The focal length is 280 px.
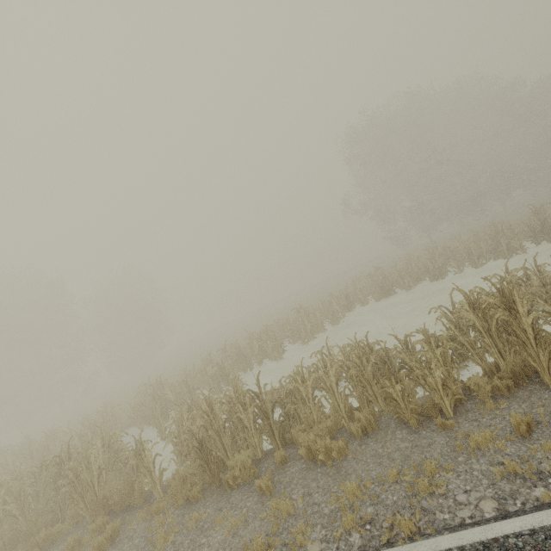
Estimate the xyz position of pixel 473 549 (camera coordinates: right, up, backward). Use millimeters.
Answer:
(2100, -2902, -2916)

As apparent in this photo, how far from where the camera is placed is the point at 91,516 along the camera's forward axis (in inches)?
286

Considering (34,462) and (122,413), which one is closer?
(34,462)

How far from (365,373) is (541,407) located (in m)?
3.25

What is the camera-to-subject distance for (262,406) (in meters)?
6.89

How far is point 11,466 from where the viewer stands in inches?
506

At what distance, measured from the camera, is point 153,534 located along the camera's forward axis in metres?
5.68

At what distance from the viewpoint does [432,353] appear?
557cm

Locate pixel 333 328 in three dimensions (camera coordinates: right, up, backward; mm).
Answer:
(3873, -3528, -18359)

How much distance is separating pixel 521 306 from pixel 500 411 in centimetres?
185

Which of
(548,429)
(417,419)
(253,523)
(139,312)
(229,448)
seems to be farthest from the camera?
(139,312)

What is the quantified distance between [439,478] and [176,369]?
26.2 meters

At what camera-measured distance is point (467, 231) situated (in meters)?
28.3

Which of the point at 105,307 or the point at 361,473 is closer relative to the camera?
the point at 361,473

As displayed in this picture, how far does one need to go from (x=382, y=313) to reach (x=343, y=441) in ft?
41.2

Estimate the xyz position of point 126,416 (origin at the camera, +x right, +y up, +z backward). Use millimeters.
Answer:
(-9114, -8638, -16906)

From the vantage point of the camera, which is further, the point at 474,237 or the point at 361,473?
the point at 474,237

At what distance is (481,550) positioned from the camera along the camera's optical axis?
2879 mm

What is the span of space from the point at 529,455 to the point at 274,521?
12.7ft

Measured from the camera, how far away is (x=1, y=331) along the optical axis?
2756cm

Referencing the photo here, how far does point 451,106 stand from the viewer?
31.6m

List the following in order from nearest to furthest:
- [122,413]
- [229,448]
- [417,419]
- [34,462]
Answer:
[417,419]
[229,448]
[34,462]
[122,413]
